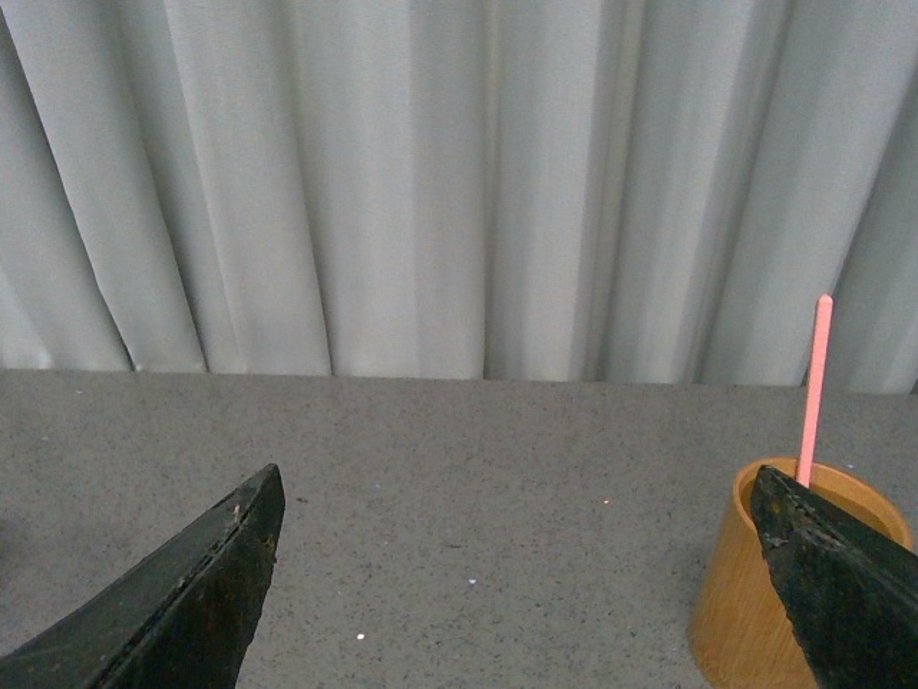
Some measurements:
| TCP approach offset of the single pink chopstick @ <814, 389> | 7.3 inches |
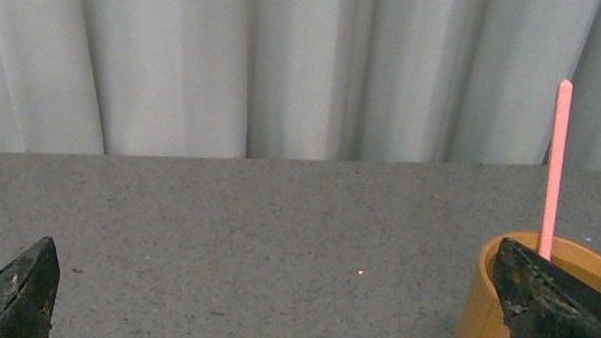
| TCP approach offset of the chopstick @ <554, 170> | 7.3 inches |
